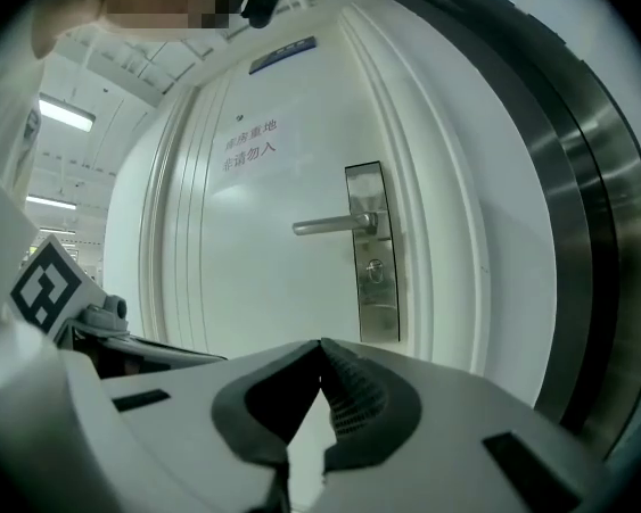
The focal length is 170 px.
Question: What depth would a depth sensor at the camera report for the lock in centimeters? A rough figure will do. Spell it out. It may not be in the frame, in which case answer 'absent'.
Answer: Twenty-nine centimetres

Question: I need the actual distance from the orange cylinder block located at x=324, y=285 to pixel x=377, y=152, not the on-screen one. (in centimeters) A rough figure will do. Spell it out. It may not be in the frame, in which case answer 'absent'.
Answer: absent

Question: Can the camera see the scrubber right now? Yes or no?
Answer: No

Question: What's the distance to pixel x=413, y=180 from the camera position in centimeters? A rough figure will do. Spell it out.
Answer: Twenty-five centimetres

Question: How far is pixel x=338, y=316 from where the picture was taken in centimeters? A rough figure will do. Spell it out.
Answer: Thirty-one centimetres

